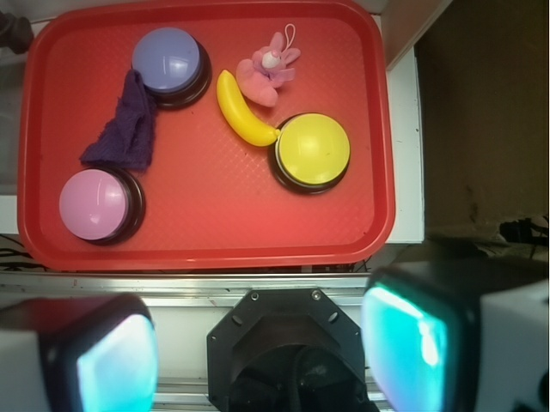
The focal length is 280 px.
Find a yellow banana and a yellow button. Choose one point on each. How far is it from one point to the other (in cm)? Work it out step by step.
Yellow banana: at (241, 112), depth ≈ 28.1 cm
Yellow button: at (312, 149), depth ≈ 27.0 cm
Gap across the image ≈ 7.9 cm
Depth gap = 28.1 - 27.0 = 1.1 cm
Total distance = √(gap across the image² + depth gap²) = √(7.9² + 1.1²) = 8.0 cm
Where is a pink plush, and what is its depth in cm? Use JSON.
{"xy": [267, 68], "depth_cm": 27.8}
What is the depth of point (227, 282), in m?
0.289
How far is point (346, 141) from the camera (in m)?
0.275
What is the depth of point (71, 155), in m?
0.304
